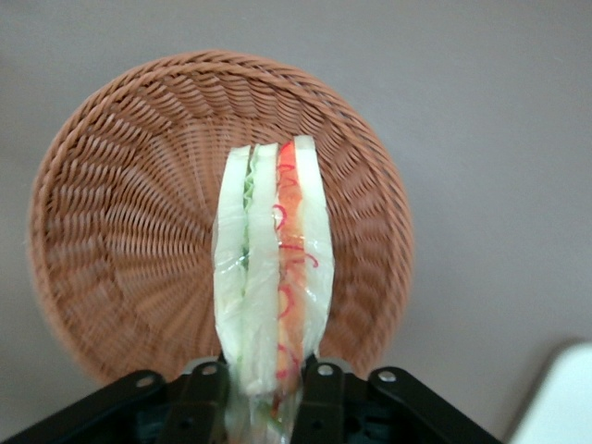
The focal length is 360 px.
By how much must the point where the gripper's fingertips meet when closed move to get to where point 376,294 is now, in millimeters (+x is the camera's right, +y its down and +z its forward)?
(73, 1, 117)

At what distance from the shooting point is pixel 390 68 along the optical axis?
11.88 inches

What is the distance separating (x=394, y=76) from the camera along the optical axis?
0.302 metres

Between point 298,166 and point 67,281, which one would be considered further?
point 67,281

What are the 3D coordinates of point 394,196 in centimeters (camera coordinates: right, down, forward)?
(6.9, -2.2, 25.7)

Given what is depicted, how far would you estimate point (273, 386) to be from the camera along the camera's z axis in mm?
119

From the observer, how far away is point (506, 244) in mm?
318

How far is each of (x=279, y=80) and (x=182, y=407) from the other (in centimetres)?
21.7

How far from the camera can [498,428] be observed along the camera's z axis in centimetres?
34.1

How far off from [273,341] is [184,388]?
0.105ft

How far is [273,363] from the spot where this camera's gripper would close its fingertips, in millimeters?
42

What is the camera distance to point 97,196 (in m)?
0.303

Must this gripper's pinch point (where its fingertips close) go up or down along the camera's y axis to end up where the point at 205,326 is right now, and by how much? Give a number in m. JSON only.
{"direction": "down", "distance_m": 0.037}

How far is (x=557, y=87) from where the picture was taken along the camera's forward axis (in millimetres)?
300

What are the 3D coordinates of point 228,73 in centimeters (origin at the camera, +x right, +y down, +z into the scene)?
(-5.0, -11.0, 25.6)

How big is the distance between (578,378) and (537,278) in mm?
102

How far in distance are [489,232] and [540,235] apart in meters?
0.045

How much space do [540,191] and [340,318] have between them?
207 millimetres

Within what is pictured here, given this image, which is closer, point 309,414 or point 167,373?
point 309,414

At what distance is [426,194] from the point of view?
1.031 ft

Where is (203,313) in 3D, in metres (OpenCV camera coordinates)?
(-0.085, 0.077, 0.320)

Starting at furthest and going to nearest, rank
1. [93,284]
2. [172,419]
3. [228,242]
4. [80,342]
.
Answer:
[93,284]
[80,342]
[228,242]
[172,419]

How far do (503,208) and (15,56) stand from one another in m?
0.445

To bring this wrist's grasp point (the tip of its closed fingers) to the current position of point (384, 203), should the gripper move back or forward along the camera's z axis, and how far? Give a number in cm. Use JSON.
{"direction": "forward", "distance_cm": 9.9}

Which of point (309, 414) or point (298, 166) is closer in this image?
point (309, 414)

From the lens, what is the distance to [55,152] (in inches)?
10.44

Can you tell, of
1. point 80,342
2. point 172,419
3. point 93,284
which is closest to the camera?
point 172,419
